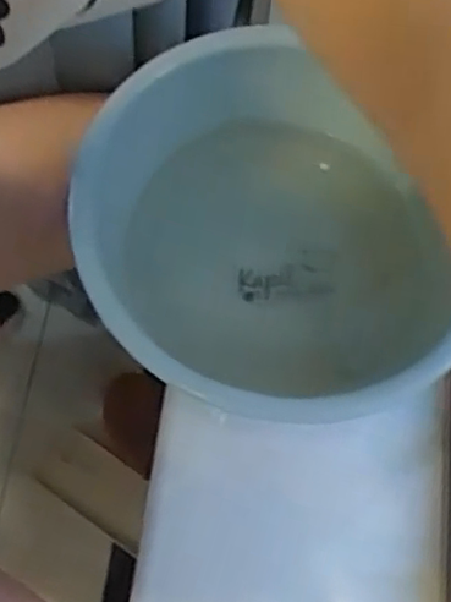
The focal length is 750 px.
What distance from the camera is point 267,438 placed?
59.4 cm

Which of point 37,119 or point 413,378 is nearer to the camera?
point 413,378

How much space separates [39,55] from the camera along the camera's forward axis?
0.617 meters

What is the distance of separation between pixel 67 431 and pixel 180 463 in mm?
351

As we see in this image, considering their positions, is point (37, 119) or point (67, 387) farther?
point (67, 387)

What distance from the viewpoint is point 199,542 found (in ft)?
1.862

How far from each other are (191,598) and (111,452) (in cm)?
35.5

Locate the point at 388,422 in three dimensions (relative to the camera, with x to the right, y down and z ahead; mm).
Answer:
(131, 98, 609)

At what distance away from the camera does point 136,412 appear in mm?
892

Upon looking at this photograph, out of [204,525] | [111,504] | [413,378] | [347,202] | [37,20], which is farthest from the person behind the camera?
[111,504]

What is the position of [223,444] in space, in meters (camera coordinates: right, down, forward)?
(-0.002, 0.112, 0.590)

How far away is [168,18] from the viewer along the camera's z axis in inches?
21.97

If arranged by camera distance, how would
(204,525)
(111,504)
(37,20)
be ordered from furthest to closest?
(111,504), (204,525), (37,20)

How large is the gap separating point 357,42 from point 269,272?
1.302 feet

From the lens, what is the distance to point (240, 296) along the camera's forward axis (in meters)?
0.609

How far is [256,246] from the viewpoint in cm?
62.1

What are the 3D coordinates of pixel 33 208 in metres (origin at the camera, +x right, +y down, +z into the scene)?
(-0.159, -0.077, 0.617)

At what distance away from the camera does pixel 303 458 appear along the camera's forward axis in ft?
1.951

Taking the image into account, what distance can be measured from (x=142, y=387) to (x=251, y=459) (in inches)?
12.94

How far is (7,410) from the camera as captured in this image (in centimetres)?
90.6

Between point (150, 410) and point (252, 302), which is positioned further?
point (150, 410)

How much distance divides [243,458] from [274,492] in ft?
0.114

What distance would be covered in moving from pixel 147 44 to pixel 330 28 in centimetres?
37.5
